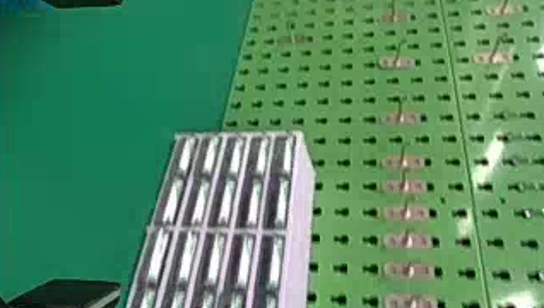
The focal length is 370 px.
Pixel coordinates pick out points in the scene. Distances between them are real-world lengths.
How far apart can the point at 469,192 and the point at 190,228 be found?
468 millimetres

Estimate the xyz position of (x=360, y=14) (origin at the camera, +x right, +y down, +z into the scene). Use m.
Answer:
(0.222, -0.351, 0.903)

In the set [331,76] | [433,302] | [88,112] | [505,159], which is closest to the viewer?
[88,112]

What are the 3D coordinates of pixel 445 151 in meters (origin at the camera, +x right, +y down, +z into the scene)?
(0.325, -0.005, 0.667)

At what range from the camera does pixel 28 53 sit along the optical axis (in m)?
0.381

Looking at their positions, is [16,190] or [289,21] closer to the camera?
[16,190]

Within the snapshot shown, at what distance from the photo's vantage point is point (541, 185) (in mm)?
593

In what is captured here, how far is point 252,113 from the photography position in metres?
0.824

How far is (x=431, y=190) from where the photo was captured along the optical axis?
2.125 feet

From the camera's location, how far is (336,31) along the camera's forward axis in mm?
892

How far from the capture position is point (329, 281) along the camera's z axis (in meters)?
0.607

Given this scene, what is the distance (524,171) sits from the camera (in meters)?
0.611

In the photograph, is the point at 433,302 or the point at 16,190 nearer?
the point at 16,190

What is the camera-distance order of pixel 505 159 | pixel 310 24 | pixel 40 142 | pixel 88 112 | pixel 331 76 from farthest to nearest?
pixel 310 24 → pixel 331 76 → pixel 505 159 → pixel 88 112 → pixel 40 142

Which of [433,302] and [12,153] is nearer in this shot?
[12,153]

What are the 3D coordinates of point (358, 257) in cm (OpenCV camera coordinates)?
(14.6, 17.4, 61.5)

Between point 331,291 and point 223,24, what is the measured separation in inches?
23.91

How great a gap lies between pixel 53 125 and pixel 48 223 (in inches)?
4.05

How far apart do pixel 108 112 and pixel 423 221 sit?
0.513 meters

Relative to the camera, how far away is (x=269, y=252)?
1.665 ft

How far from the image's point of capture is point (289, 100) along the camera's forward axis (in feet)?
2.686

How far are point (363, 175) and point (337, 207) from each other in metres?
0.080

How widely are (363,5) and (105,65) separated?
675mm
